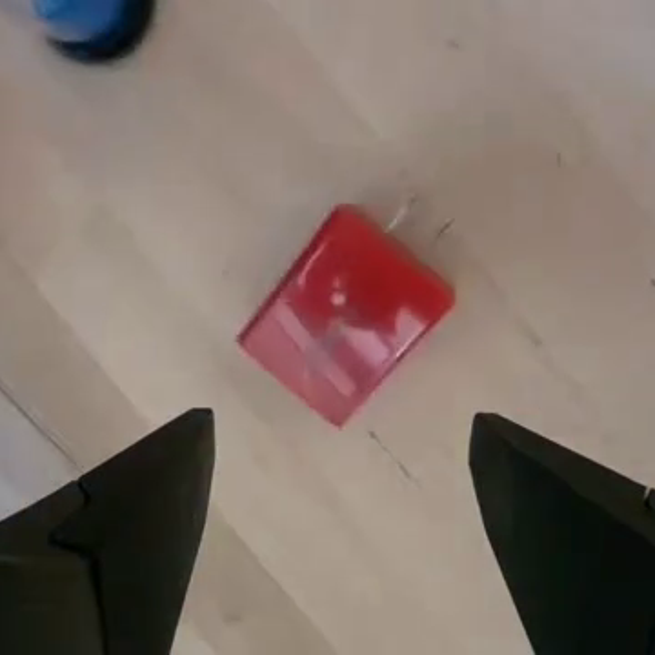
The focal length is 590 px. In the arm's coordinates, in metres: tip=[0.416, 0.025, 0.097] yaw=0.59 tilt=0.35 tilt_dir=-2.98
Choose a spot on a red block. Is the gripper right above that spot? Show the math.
Red block: pixel (344, 337)
Going straight down, the gripper lands at: (396, 350)
Offset right in the image ≈ -0.016 m
Offset up in the image ≈ 0.003 m
Image right, in the arm's axes = (cos(yaw), sin(yaw)) = (cos(0.59), sin(0.59)) = (0.831, 0.556)
Image up, in the arm's axes = (-sin(yaw), cos(yaw)) = (-0.556, 0.831)
Move = offset right · image right + offset up · image up = -0.016 · (0.831, 0.556) + 0.003 · (-0.556, 0.831) = (-0.015, -0.006) m
New position = tip + move = (0.416, 0.025) + (-0.015, -0.006) = (0.401, 0.019) m
Length of the move = √((-0.015)² + (-0.006)²) = 0.016 m
Lined up (within 0.02 m)? 0.016 < 0.02, so yes
